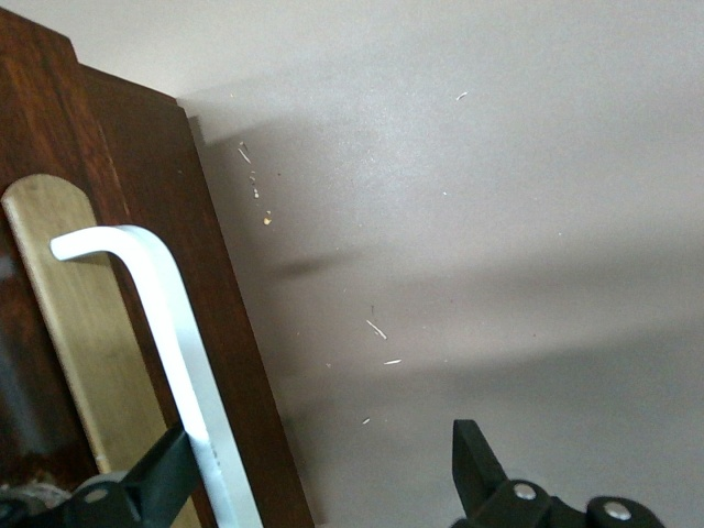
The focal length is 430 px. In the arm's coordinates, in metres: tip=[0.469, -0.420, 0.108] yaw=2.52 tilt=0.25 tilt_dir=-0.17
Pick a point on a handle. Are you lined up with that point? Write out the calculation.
Handle: at (165, 330)
Going straight down, the gripper lands at: (379, 331)
Error right in the picture ~ -0.044 m
Error up in the picture ~ 0.049 m
Picture right, in the arm's axes = (cos(yaw), sin(yaw)) = (cos(2.52), sin(2.52)) = (-0.813, 0.582)
Picture up, in the arm's axes = (-sin(yaw), cos(yaw)) = (-0.582, -0.813)
Move = error right * picture right + error up * picture up = -0.044 * (-0.813, 0.582) + 0.049 * (-0.582, -0.813) = (0.007, -0.065) m
Goal = tip + move = (0.469, -0.420) + (0.007, -0.065) = (0.476, -0.485) m
Length of the move = sqrt(0.007**2 + (-0.065)**2) = 0.065 m
Lined up (within 0.02 m)? 0.065 >= 0.02, so no
